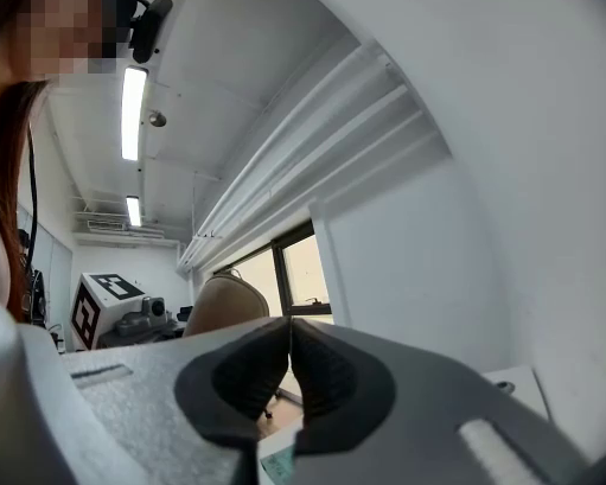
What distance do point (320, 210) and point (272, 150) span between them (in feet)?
1.972

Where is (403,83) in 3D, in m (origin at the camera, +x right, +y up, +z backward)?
(0.582, 0.871, -0.714)

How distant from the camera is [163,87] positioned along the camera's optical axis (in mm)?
1261

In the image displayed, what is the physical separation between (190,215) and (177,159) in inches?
82.13

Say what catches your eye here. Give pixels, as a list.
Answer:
- case [223,297]

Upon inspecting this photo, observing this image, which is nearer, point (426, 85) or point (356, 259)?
point (426, 85)

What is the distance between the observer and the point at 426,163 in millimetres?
870

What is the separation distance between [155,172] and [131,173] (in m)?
0.514

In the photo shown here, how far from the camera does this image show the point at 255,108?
194.1 cm

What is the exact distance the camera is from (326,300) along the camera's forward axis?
5.806ft

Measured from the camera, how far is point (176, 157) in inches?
91.98

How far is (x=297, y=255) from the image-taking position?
2.098 meters

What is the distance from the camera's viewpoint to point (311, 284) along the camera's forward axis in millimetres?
1931

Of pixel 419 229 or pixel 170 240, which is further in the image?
pixel 170 240

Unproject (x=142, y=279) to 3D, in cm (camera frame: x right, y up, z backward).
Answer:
(-427.2, -107.3, -376.3)

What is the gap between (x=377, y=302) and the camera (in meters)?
1.084

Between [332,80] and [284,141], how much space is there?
0.462m

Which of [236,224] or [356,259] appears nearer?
[356,259]
